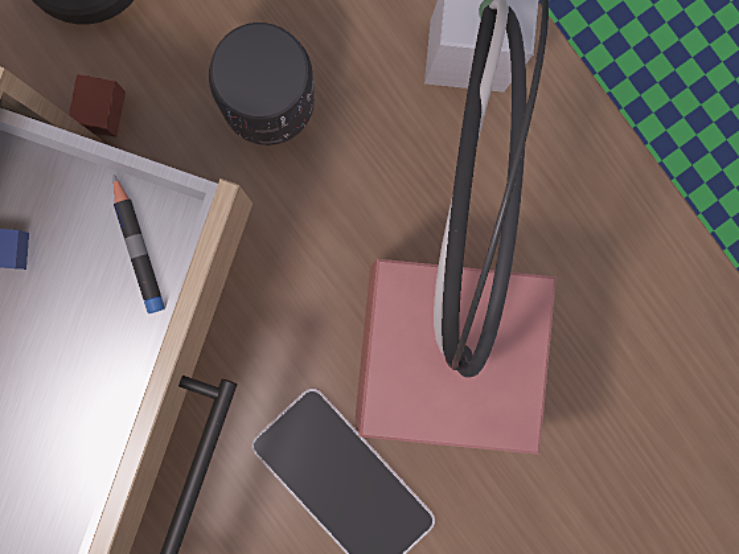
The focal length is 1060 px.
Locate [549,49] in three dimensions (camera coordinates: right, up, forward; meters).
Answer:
(0.152, 0.193, 0.904)

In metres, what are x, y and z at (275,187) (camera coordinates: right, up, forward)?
(-0.079, 0.076, 0.892)

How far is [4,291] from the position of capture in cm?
74.0

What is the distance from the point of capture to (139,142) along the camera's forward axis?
88.9 centimetres

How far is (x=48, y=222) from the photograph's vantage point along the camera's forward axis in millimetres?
743

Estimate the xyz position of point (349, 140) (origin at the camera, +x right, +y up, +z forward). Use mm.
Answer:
(-17, 115, 895)

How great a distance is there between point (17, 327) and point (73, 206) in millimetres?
93

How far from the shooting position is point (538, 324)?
0.75 metres

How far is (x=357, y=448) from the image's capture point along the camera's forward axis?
0.88m

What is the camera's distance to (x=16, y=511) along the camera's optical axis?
0.74 m

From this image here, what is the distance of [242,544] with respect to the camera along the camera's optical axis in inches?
34.72

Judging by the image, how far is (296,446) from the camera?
2.880 ft

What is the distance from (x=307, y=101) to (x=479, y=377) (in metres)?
0.25

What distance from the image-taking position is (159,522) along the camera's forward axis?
34.65 inches

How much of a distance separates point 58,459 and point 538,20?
1.726ft
